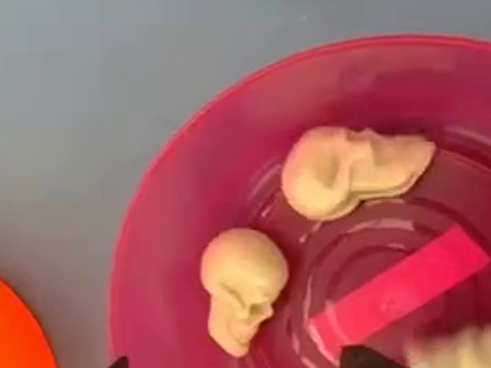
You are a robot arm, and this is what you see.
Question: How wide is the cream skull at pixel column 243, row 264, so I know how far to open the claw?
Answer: 23 millimeters

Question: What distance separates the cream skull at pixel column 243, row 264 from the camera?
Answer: 154 millimeters

